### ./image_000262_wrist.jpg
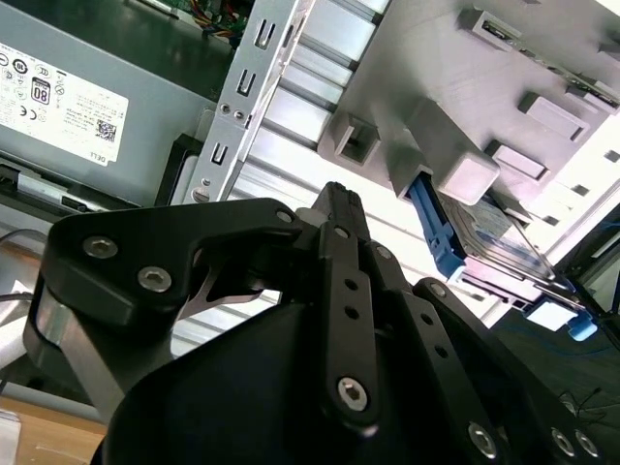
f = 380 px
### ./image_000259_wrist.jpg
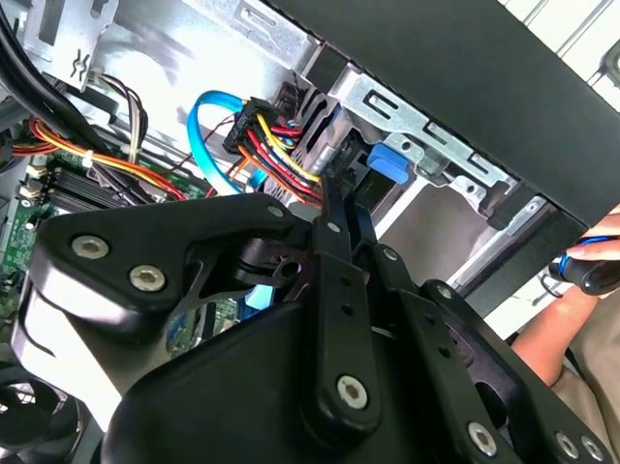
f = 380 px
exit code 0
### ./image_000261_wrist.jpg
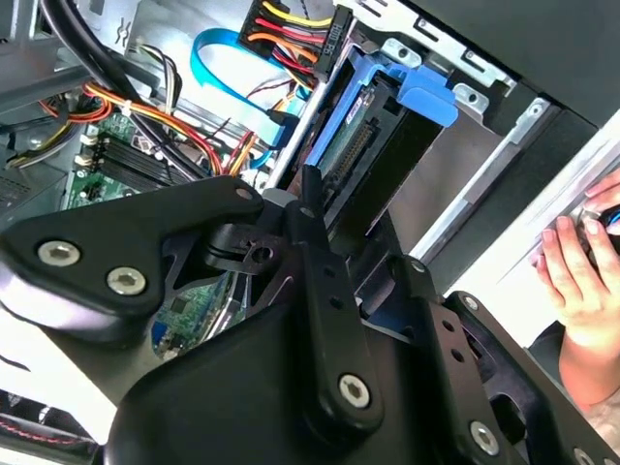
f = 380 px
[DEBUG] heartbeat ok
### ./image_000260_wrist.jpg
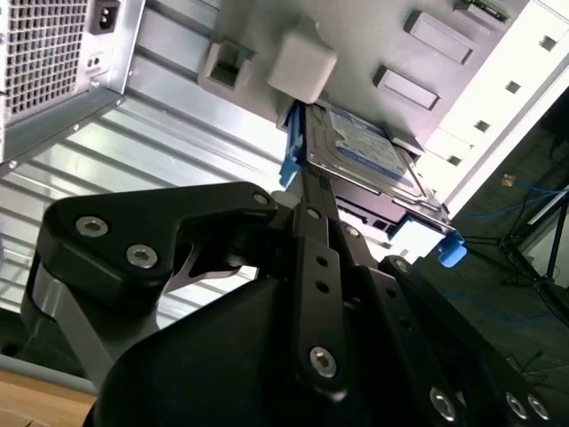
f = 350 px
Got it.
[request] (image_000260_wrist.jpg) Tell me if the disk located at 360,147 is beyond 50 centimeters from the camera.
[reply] no
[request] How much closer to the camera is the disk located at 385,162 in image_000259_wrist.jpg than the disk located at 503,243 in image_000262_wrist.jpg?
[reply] 13.1 centimeters
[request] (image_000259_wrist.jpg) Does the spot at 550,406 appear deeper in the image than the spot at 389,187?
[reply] no
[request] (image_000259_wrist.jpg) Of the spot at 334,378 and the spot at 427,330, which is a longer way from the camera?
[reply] the spot at 427,330
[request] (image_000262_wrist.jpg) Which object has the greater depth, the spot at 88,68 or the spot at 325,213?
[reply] the spot at 88,68
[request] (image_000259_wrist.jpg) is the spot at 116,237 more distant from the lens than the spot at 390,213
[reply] no
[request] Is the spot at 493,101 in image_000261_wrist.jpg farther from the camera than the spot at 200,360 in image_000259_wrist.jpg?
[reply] yes
